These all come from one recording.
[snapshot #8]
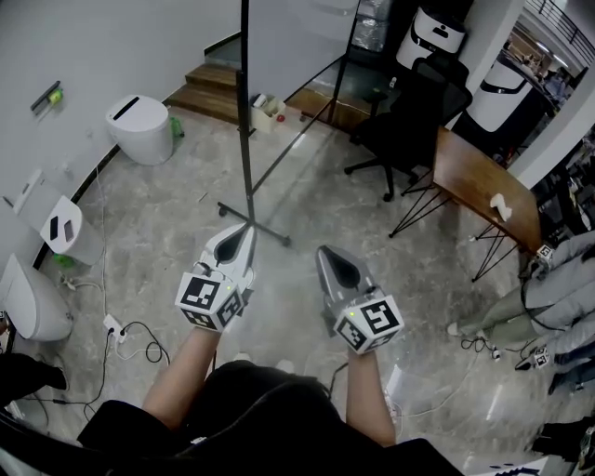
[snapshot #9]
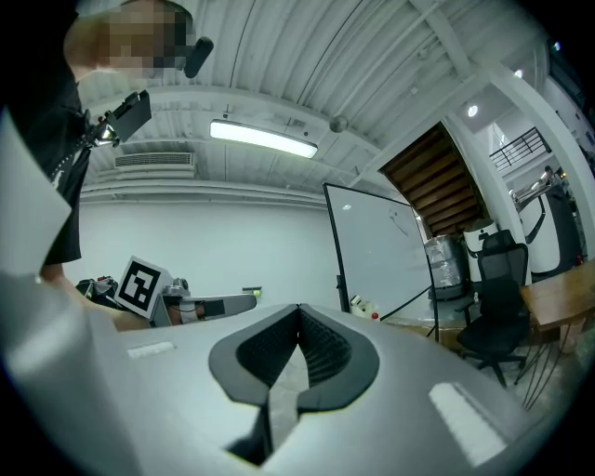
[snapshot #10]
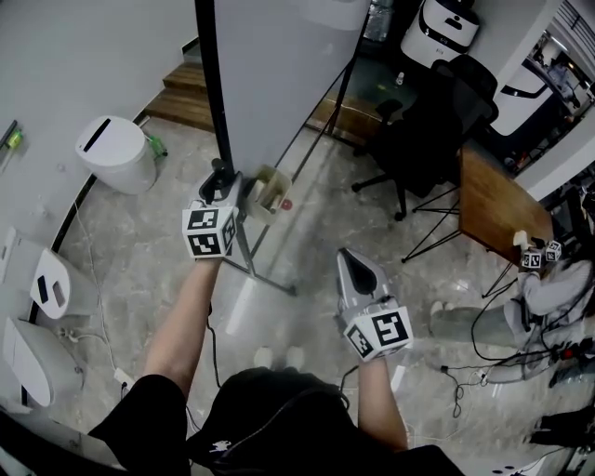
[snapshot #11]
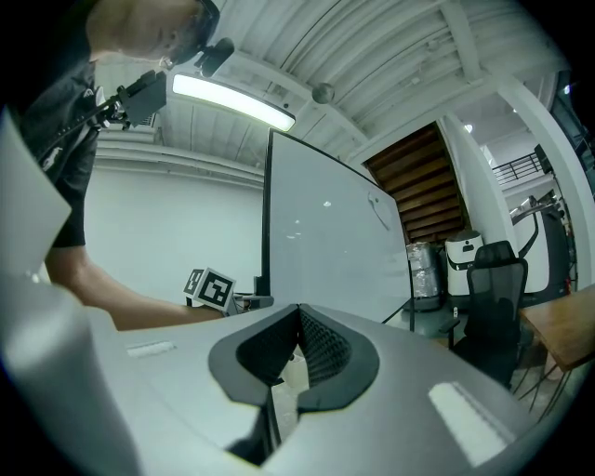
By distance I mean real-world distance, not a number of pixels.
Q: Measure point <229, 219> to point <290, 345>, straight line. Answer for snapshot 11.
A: 216 centimeters
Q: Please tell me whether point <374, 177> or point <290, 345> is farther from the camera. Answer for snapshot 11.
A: point <374, 177>
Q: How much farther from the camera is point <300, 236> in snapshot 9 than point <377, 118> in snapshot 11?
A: 141 centimeters
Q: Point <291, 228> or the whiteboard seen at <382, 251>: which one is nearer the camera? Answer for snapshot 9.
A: the whiteboard seen at <382, 251>
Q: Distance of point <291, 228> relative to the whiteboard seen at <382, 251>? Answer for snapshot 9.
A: 191 centimeters
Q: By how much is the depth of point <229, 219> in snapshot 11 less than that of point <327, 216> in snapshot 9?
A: 107 centimeters
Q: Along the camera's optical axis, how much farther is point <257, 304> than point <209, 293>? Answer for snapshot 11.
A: 8 centimeters
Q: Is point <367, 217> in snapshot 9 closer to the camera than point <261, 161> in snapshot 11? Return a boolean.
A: true
